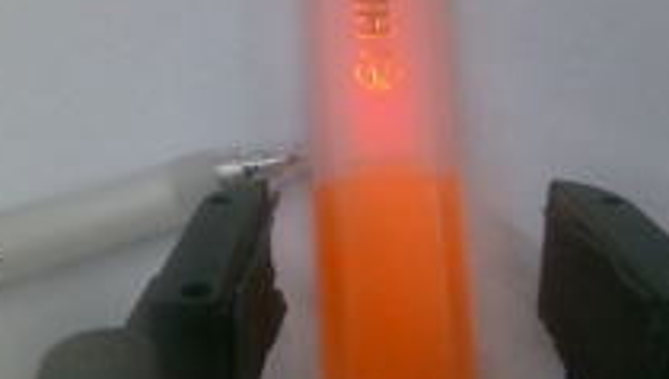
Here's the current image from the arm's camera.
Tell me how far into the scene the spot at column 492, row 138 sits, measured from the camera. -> 12.5 centimeters
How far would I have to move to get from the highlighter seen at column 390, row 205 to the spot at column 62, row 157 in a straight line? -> 6.5 centimeters
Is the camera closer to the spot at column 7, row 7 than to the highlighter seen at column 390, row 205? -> nope
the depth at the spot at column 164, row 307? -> 7.0 centimeters
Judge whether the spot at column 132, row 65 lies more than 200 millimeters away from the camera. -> nope
